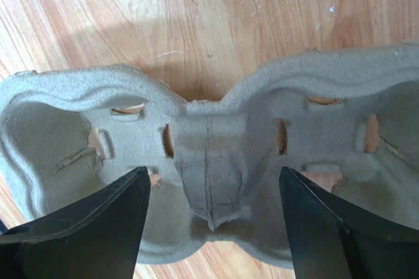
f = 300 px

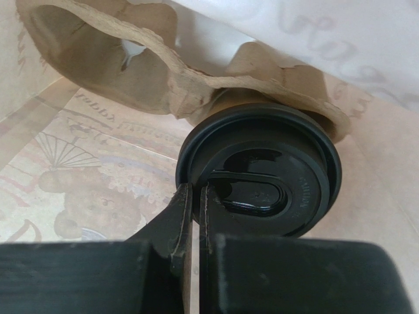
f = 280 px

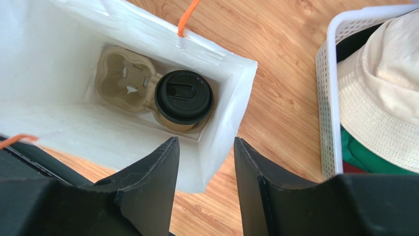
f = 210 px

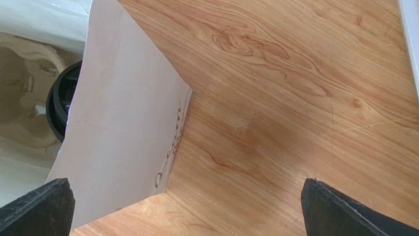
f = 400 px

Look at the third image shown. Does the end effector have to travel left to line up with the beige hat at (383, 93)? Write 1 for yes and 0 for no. 0
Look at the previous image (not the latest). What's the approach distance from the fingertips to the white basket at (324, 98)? 7.9 inches along the approach axis.
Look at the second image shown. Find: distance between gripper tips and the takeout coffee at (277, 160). The gap is 1.8 inches.
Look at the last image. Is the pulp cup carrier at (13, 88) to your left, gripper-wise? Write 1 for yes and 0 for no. 1
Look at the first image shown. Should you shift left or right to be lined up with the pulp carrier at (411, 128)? Right, I think.
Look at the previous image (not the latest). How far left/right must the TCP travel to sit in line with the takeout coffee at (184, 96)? It comes to 1.3 inches left.
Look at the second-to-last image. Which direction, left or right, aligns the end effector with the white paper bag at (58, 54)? Left!
